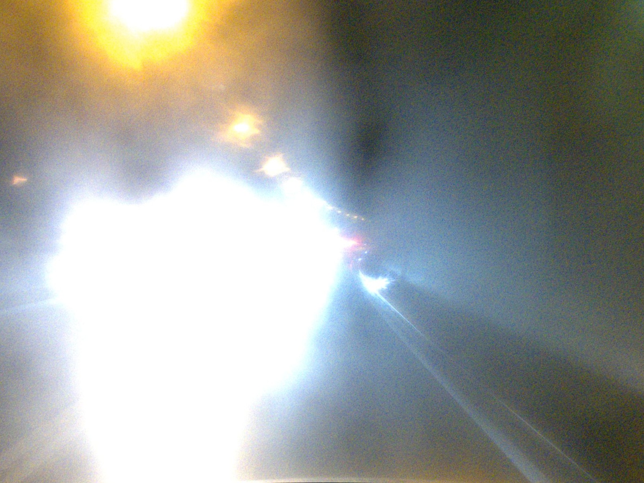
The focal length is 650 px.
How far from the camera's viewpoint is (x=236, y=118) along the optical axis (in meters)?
19.8

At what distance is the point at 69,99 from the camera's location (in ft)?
54.0

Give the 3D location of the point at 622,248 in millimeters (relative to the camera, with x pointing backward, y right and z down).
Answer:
(-6835, 3152, 66)

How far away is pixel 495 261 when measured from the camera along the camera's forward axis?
38.3ft

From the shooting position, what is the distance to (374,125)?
2105cm

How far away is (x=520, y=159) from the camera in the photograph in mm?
10082

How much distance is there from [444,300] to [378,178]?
61.8 ft

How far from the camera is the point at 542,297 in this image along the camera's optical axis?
29.5 feet

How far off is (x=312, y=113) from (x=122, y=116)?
5380 mm

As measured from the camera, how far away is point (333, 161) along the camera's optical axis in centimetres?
3110

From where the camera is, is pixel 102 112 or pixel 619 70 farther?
pixel 102 112

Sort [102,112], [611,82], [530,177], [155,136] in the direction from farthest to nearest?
[155,136] → [102,112] → [530,177] → [611,82]

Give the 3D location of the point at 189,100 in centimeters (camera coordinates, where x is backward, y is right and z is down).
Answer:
(-1728, -352, -358)

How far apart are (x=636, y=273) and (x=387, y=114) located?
12950mm

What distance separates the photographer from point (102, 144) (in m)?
20.5

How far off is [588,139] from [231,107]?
12.2 meters

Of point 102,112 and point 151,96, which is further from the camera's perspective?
point 102,112

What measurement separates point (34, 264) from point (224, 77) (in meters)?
6.69

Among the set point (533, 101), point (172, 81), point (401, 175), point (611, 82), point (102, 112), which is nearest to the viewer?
point (611, 82)

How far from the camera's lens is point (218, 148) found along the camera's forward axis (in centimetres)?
2610

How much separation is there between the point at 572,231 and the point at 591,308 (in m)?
1.09

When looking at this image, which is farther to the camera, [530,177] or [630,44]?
[530,177]

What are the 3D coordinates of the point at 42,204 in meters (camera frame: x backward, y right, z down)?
(-17.01, -7.34, -0.92)
